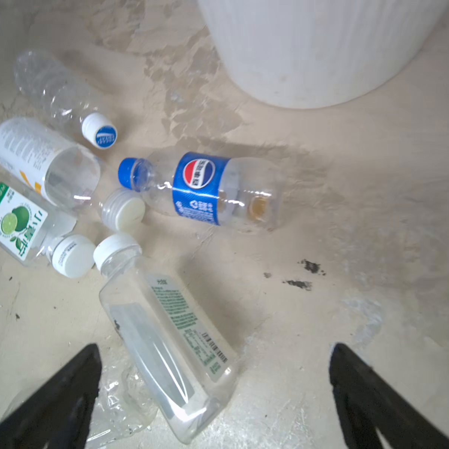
Q1. In gripper coordinates, how is the white bottle near (x=73, y=105) offset from the fingertips?
A1. 15.8 cm to the left, 7.2 cm up and 23.7 cm forward.

Q2. lateral/vertical alignment correction for the Pepsi bottle near (x=210, y=189)
A2. 0.5 cm to the left and 2.0 cm up.

Q3. Along the direction of approach, how far does the Pepsi bottle near (x=210, y=189) lie ahead of the tips?
A3. Approx. 12.7 cm.

Q4. What side-to-side motion aligns the claw with the green-printed label near (x=11, y=217)?
A4. 23.0 cm to the left.

Q5. What forward advance puts the fingertips level with the green-printed label near (x=11, y=217)?
A5. Approx. 18.9 cm.

